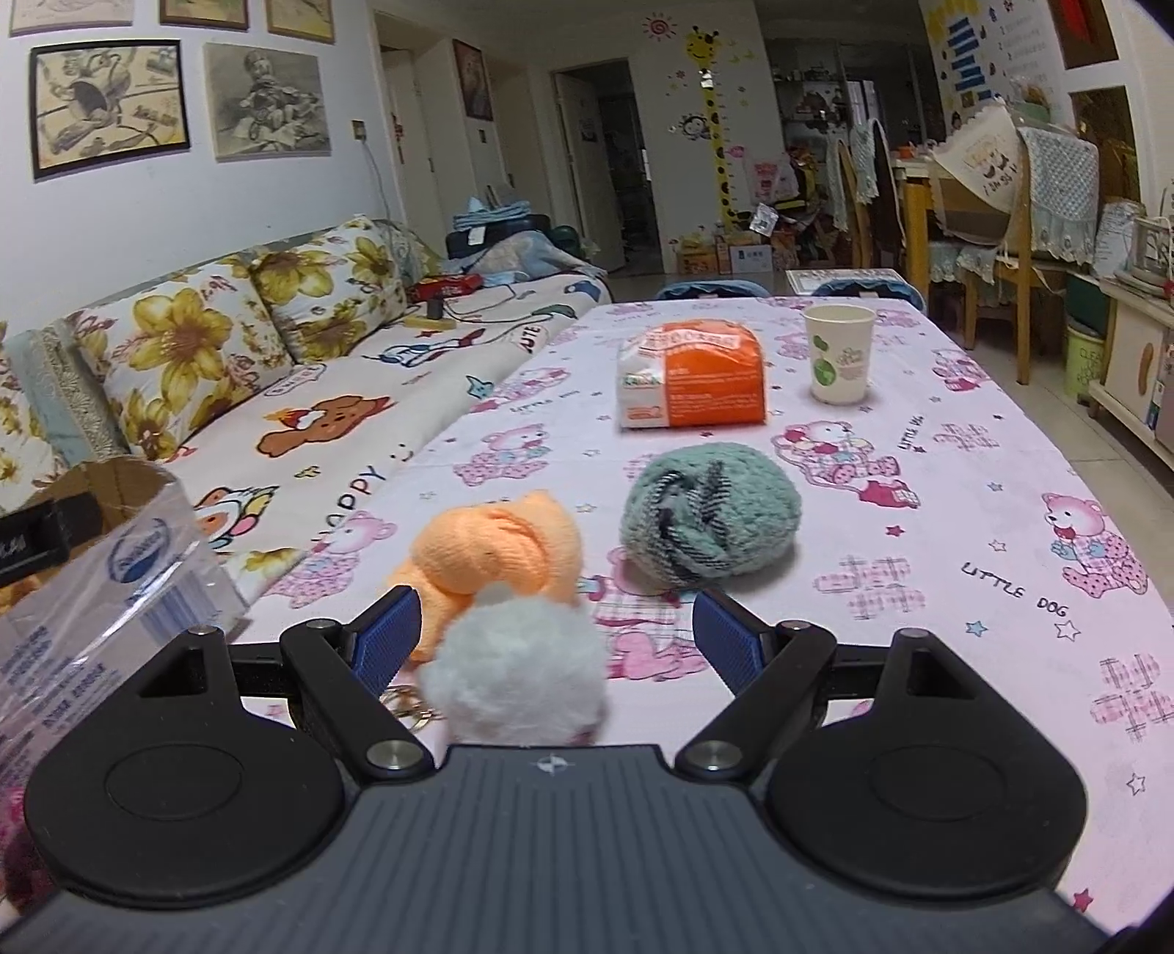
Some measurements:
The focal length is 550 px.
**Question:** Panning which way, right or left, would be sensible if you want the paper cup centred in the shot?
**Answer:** Right

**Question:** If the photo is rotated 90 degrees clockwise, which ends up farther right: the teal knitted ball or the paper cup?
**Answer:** The paper cup

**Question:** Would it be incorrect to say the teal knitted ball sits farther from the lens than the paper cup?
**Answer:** Yes

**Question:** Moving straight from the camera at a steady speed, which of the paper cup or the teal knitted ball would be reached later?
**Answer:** The paper cup

